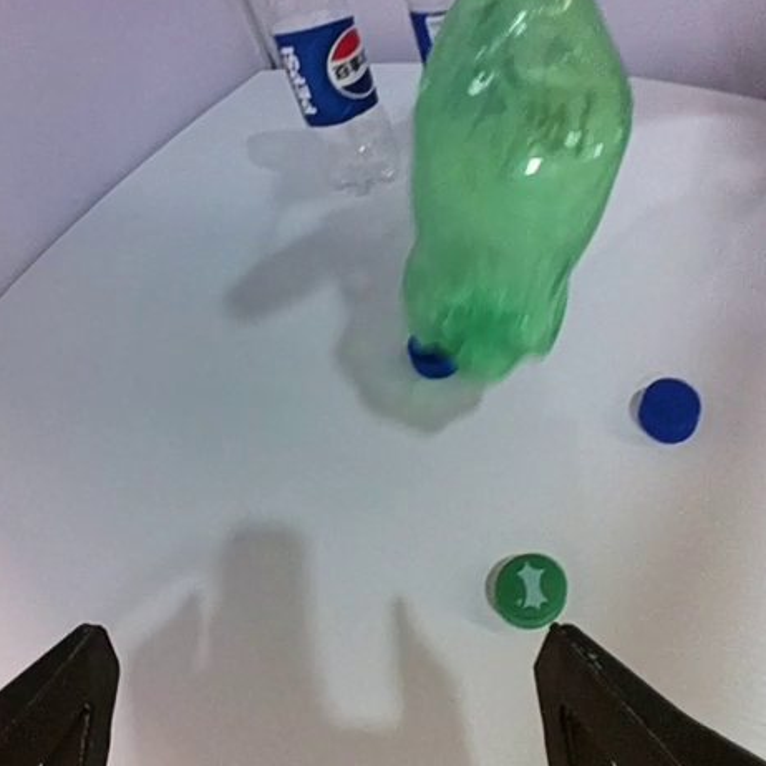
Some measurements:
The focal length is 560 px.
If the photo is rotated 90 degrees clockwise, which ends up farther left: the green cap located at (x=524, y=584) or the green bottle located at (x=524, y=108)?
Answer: the green cap
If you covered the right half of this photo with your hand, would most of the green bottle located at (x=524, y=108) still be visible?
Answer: no
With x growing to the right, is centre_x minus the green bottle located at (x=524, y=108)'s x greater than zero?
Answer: no
